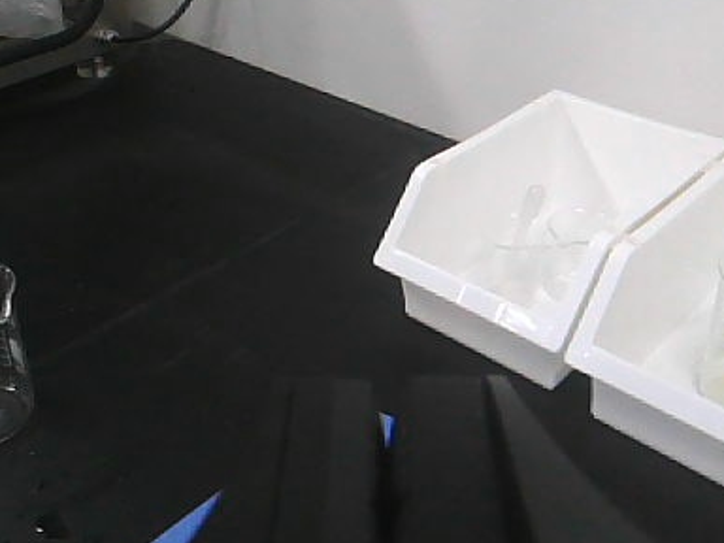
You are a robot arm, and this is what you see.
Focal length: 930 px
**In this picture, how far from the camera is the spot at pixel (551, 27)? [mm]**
approximately 804 mm

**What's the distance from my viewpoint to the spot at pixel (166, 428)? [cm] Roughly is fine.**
approximately 61 cm

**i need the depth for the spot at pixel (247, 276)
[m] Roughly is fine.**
approximately 0.74 m

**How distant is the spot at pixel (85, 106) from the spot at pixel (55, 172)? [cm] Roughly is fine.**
approximately 15 cm

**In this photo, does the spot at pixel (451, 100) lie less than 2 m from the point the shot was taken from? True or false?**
true

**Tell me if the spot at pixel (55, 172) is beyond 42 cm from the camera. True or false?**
true

